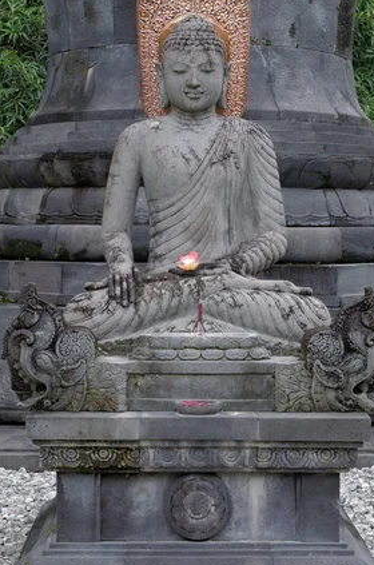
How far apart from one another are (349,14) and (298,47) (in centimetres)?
85

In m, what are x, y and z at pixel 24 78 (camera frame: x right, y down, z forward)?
(-2.08, -2.62, 14.20)

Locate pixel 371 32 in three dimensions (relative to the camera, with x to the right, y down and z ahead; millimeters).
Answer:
(2527, -3411, 15106)

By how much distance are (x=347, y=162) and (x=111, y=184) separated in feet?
11.6

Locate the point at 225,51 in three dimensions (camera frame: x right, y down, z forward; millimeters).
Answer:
(224, -1359, 6510)

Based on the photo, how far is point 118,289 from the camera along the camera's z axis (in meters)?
6.21

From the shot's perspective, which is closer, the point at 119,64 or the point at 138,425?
the point at 138,425

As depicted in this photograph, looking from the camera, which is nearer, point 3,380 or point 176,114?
point 176,114

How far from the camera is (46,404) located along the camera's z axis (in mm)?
5699

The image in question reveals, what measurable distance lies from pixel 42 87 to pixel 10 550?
8841mm

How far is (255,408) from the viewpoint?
584cm

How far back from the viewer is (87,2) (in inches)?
403

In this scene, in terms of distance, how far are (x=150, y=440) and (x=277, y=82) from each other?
5.10 metres

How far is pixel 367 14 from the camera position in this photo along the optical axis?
49.0ft

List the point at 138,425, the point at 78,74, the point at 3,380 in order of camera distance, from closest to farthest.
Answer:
the point at 138,425
the point at 3,380
the point at 78,74

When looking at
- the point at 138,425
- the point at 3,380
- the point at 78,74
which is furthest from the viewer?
the point at 78,74

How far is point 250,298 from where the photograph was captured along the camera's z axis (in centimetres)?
615

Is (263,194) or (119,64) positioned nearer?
(263,194)

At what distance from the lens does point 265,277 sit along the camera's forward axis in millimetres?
9182

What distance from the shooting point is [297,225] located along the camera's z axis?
938 cm

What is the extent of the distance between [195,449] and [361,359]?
0.98 meters

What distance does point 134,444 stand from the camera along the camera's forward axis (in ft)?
18.6

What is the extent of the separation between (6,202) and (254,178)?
4103 millimetres
